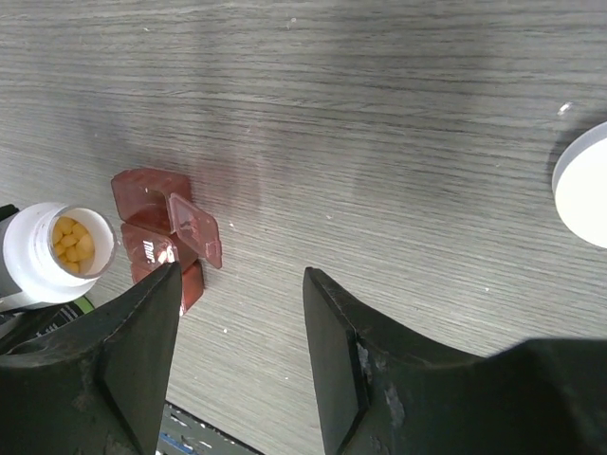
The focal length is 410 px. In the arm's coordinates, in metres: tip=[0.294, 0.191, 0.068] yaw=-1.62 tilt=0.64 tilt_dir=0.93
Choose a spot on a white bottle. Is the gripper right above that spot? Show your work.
White bottle: at (14, 279)
Spot straight below the gripper: (304, 211)
Offset right in the picture ≈ -0.099 m
Offset up in the picture ≈ -0.023 m
Picture right, in the arm's axes = (cos(yaw), sin(yaw)) = (cos(-1.62), sin(-1.62)) = (-0.049, -0.999)
Picture up, in the arm's axes = (-sin(yaw), cos(yaw)) = (0.999, -0.049)
Move = offset right * picture right + offset up * picture up = -0.099 * (-0.049, -0.999) + (-0.023) * (0.999, -0.049) = (-0.018, 0.100) m
New position = tip + move = (0.294, 0.191) + (-0.018, 0.100) = (0.276, 0.291) m
Distance to move = sqrt((-0.018)^2 + 0.100^2) = 0.102 m
Lined up (within 0.02 m)? 0.102 >= 0.02, so no
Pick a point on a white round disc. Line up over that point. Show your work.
White round disc: at (600, 170)
Spot straight below the gripper: (304, 211)
Offset right in the picture ≈ 0.094 m
Offset up in the picture ≈ 0.047 m
Picture right, in the arm's axes = (cos(yaw), sin(yaw)) = (cos(-1.62), sin(-1.62)) = (-0.049, -0.999)
Picture up, in the arm's axes = (-sin(yaw), cos(yaw)) = (0.999, -0.049)
Move = offset right * picture right + offset up * picture up = 0.094 * (-0.049, -0.999) + 0.047 * (0.999, -0.049) = (0.042, -0.096) m
New position = tip + move = (0.294, 0.191) + (0.042, -0.096) = (0.336, 0.095) m
Distance to move = sqrt(0.042^2 + (-0.096)^2) = 0.105 m
Lined up before moving (within 0.02 m)? 0.105 >= 0.02, so no
